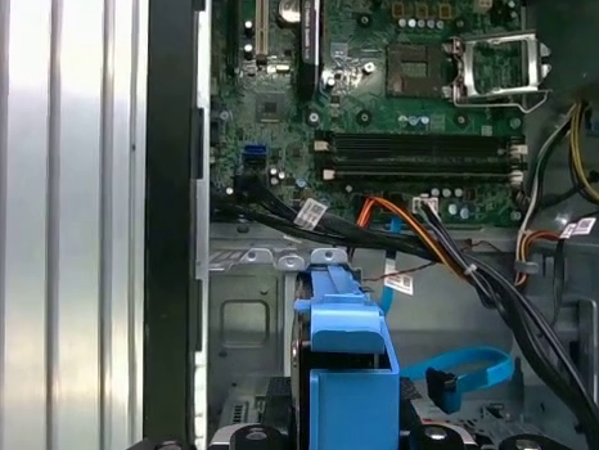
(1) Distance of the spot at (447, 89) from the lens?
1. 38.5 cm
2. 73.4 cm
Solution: 1.
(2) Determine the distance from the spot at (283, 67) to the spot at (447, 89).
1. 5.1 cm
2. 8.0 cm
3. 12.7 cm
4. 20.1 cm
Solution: 3.
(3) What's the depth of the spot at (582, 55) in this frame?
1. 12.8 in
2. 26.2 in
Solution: 1.
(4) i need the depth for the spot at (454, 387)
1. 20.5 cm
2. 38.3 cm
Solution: 1.
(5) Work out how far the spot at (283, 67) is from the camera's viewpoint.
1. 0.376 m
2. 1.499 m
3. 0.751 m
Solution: 1.
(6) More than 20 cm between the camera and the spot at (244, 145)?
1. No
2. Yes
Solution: 2.
